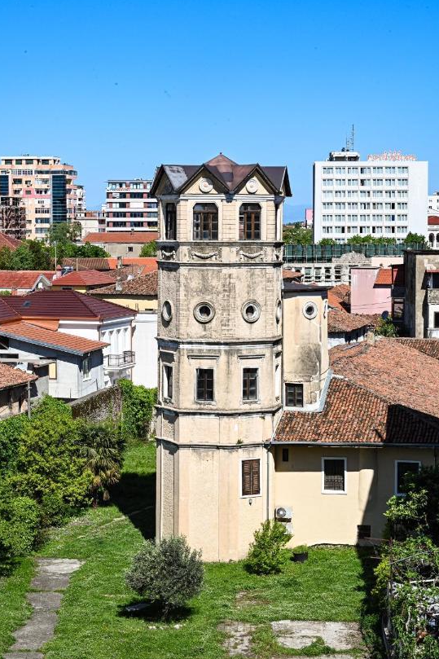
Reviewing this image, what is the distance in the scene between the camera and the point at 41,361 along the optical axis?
2307 inches

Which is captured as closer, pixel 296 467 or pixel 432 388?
pixel 296 467

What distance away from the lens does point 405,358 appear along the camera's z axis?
55.8m

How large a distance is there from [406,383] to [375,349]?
22.7 ft

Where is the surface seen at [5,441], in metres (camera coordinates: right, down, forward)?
(-9.06, 4.75, 45.19)

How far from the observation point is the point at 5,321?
207 feet

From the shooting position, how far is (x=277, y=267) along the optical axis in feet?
133

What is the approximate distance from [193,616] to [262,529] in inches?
254

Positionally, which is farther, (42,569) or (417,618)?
(42,569)

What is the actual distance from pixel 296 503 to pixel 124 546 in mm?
6817

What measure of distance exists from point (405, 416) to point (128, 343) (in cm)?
3186

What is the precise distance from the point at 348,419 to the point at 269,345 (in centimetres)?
441

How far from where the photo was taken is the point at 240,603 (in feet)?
116

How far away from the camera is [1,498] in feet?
131

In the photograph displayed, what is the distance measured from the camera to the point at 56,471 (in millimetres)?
44994

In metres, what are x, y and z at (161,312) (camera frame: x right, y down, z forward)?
(-2.20, -0.65, 40.61)

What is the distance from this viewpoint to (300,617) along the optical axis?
3402cm

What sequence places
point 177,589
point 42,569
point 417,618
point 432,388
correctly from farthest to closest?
1. point 432,388
2. point 42,569
3. point 177,589
4. point 417,618

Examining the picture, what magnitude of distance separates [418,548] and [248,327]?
11921 mm

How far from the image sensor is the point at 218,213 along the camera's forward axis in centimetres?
3921

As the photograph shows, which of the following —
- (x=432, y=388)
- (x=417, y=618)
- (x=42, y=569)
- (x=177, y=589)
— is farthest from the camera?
(x=432, y=388)

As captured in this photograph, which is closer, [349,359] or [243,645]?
[243,645]

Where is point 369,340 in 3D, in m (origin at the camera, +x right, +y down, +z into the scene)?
(8.08, 0.57, 57.71)
